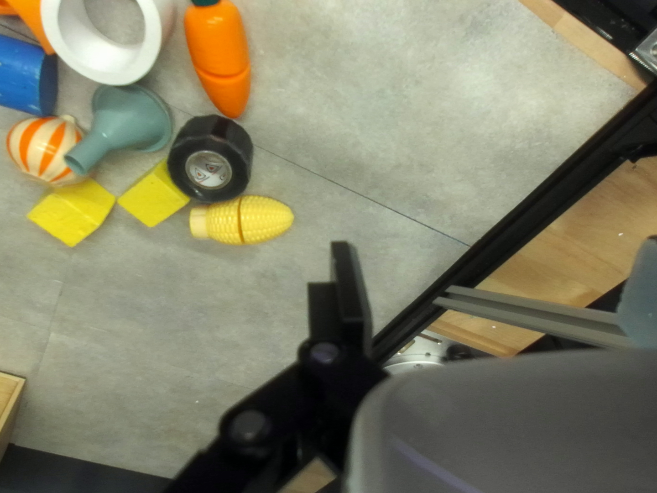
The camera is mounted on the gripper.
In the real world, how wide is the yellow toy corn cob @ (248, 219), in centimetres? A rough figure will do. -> 4 centimetres.
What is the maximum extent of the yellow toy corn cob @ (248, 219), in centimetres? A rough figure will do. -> 8 centimetres.
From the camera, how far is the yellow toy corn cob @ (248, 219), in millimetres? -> 367 millimetres.
